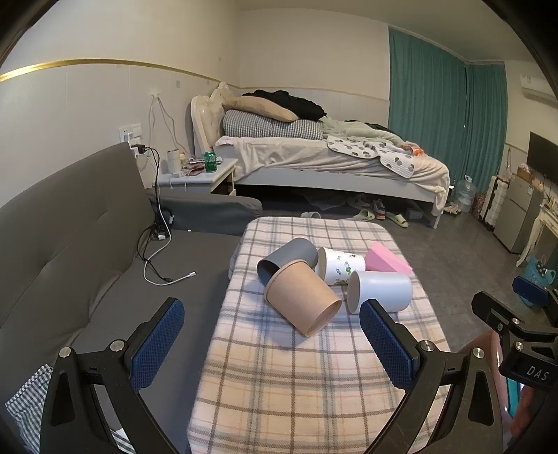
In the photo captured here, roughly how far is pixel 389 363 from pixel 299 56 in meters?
3.18

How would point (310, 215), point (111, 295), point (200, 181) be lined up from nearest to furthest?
point (111, 295), point (200, 181), point (310, 215)

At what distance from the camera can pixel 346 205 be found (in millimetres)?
1848

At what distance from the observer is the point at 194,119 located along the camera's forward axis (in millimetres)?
1291

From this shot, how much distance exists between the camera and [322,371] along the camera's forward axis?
0.25 m

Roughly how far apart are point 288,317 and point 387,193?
5.038ft

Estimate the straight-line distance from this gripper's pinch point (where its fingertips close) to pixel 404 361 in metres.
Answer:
0.09

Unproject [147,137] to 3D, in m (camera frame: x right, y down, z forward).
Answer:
(-0.675, -0.557, 0.938)

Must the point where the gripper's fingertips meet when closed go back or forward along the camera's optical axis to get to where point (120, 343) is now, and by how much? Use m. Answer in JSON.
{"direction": "back", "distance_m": 0.067}

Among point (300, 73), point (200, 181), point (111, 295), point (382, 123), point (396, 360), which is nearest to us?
point (396, 360)

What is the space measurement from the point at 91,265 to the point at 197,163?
2.965 ft

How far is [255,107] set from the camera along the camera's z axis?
1526 millimetres

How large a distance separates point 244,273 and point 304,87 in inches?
112.00

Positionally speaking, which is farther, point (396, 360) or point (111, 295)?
point (111, 295)

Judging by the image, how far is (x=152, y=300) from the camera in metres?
0.58

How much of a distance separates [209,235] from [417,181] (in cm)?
155.0

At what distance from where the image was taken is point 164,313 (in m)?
0.09

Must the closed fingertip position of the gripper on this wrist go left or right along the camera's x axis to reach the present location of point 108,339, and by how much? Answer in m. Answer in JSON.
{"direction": "left", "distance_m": 0.469}

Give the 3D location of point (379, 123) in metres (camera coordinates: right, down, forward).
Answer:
(1.527, -1.627, 2.421)

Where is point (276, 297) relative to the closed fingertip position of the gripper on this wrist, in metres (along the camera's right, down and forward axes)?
(0.007, 0.047, 0.168)

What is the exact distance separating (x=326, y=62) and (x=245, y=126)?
71.32 inches

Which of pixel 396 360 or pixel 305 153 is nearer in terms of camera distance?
pixel 396 360

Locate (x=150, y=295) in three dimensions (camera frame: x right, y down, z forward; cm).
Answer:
(-38.9, 18.0, 59.6)

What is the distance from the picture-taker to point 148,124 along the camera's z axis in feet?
2.99

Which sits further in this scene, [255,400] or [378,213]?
[378,213]

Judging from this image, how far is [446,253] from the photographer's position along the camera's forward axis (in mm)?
1270

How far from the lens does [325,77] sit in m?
2.18
